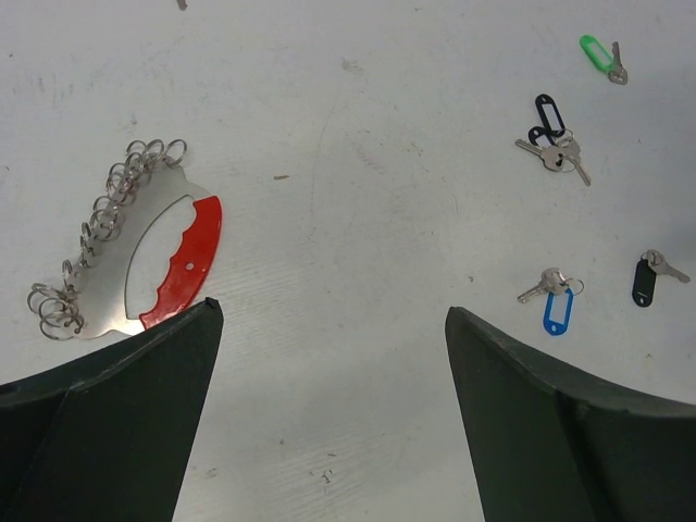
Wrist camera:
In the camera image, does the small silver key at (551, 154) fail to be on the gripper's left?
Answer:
Yes
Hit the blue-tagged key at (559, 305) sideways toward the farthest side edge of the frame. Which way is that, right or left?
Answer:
Left
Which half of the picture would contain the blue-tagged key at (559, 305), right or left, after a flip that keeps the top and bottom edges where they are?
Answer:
Left
